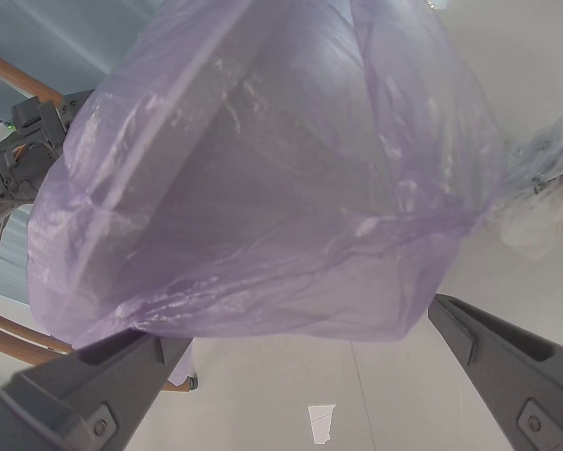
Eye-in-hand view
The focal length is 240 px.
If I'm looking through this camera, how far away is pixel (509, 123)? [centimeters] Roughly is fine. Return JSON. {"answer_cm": 17}
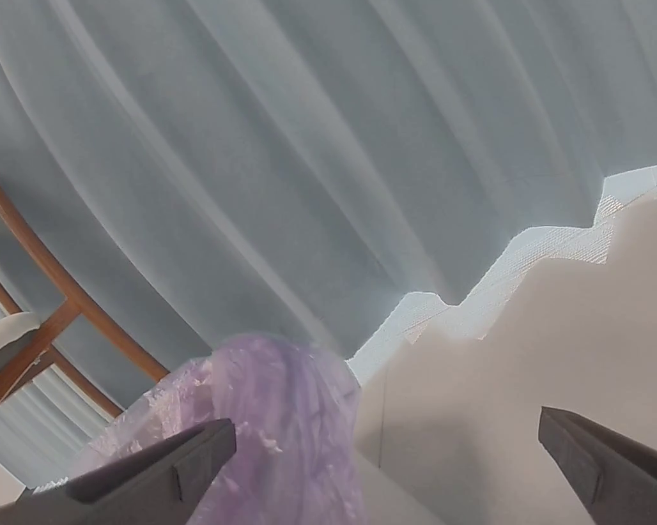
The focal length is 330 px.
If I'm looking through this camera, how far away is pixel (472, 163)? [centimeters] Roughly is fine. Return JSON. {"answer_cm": 43}
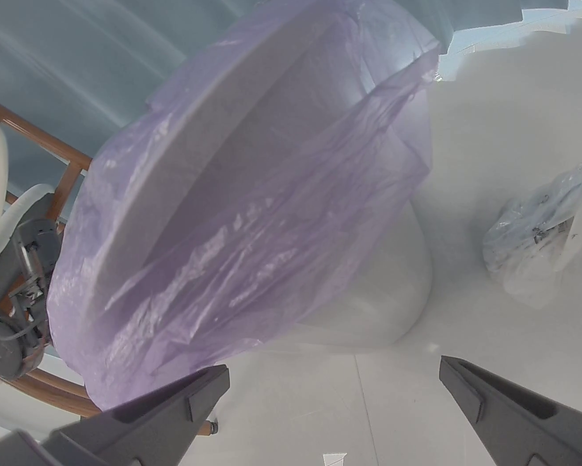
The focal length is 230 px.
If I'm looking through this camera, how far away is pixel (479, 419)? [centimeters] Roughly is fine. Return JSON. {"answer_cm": 5}
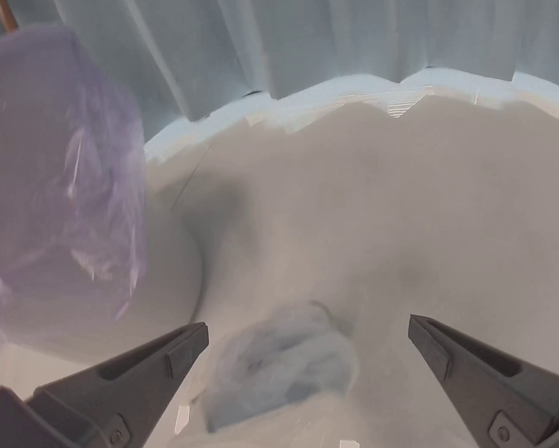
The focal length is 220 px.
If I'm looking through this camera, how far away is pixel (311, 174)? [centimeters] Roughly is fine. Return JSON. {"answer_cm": 27}
